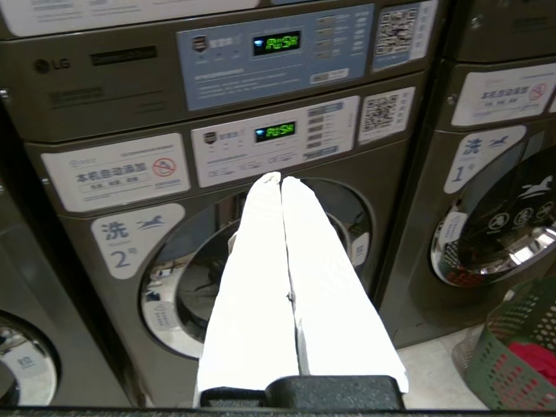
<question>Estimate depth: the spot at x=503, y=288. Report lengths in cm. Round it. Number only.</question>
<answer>129</answer>
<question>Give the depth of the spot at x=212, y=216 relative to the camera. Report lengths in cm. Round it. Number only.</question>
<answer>67</answer>
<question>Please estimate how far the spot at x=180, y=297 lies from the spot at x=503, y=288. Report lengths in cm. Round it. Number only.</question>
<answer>107</answer>
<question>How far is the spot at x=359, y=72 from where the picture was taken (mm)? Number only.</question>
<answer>603</answer>
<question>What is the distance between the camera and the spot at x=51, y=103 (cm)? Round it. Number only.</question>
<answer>45</answer>
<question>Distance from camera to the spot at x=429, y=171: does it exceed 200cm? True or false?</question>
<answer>false</answer>
